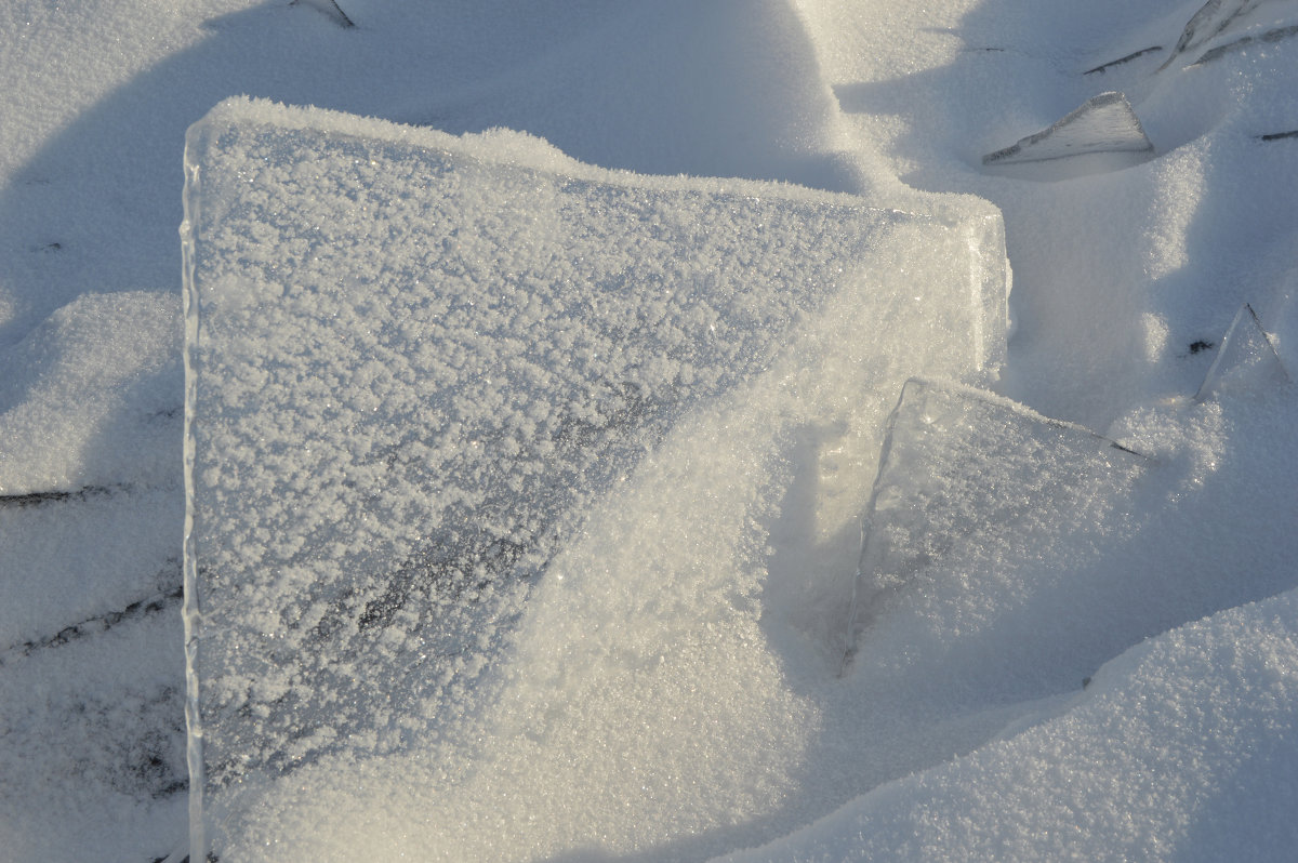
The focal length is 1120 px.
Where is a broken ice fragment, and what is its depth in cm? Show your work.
Location: (978, 488)
Edges: (865, 532), (1108, 439)
Apparent size = sqrt((1108 - 865)**2 + (532 - 439)**2) = 260 px
Real size ~ 12.4 cm
Depth = focal length * real size / apparent size = 1120 * 12.4 / 260 = 53.4 cm
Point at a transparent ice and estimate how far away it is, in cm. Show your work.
Location: (1244, 358)
Edges: (1202, 400), (1260, 322)
Apparent size = sqrt((1260 - 1202)**2 + (400 - 322)**2) = 97 px
Real size ~ 4.8 cm
Depth = focal length * real size / apparent size = 1120 * 4.8 / 97 = 55.4 cm
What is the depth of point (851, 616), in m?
0.526
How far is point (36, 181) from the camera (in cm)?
72.4
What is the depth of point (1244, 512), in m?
0.527
